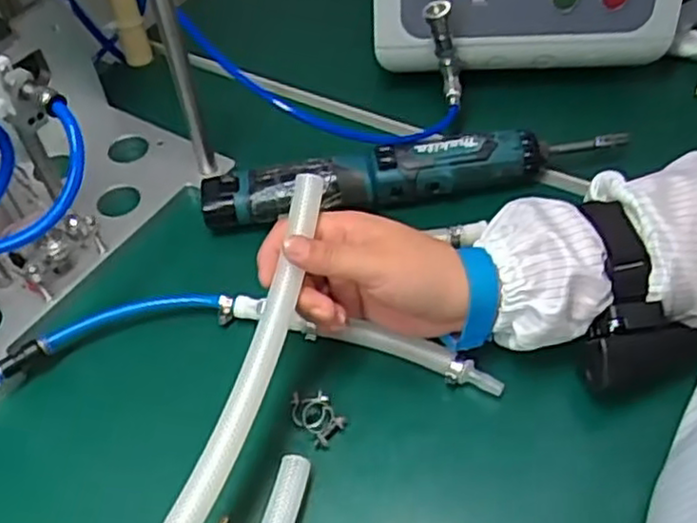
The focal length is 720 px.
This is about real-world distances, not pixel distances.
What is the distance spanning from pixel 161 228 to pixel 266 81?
0.192 meters

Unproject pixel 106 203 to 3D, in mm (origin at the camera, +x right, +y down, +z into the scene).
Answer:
(-194, -46, 573)

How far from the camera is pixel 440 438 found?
0.446 metres

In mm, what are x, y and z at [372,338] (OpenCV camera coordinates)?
(16, 51, 479)

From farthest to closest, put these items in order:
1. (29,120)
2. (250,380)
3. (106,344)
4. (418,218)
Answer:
(418,218)
(106,344)
(29,120)
(250,380)

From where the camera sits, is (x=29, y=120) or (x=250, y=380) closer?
(x=250, y=380)

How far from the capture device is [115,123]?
2.127 ft

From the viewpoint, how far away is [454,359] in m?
0.457

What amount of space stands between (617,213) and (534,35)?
0.677ft

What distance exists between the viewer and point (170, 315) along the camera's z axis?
505mm

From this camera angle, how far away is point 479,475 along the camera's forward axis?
432 millimetres

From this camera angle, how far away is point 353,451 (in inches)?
17.36

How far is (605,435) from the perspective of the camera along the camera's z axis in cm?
44.0

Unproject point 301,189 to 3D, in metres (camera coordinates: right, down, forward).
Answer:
(-0.027, -0.042, 0.422)

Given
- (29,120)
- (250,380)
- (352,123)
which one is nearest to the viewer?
(250,380)

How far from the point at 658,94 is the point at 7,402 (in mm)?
572

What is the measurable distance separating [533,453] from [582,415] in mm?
40

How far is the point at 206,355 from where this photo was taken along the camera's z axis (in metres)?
0.497

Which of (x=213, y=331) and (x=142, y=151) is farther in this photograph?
(x=142, y=151)

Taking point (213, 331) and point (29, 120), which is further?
point (213, 331)

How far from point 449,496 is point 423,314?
110mm

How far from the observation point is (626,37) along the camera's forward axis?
580mm

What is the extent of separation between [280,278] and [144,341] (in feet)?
0.479
